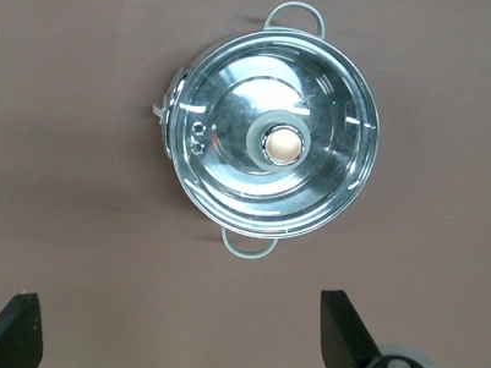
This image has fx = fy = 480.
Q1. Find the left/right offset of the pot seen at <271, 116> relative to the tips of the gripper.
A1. 3.0 inches to the right.

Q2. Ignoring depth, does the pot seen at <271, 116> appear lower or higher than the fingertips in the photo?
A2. Higher.

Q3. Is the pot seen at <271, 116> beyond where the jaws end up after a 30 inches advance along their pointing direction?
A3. No.

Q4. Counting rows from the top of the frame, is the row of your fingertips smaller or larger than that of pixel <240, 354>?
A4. Smaller.

